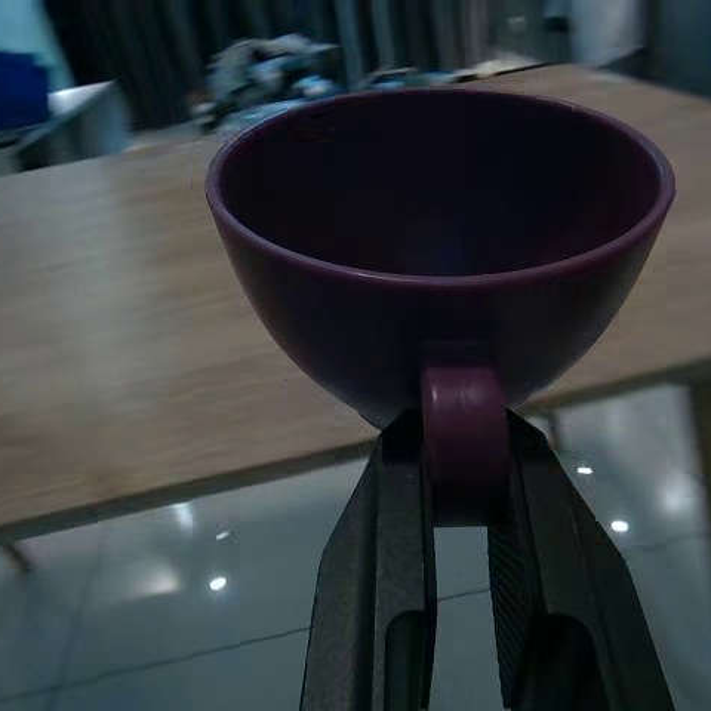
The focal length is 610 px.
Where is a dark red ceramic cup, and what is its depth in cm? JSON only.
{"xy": [436, 245], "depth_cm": 17.1}
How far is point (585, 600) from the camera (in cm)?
6.8
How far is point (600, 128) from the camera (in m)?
0.129
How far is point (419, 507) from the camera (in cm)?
7.7
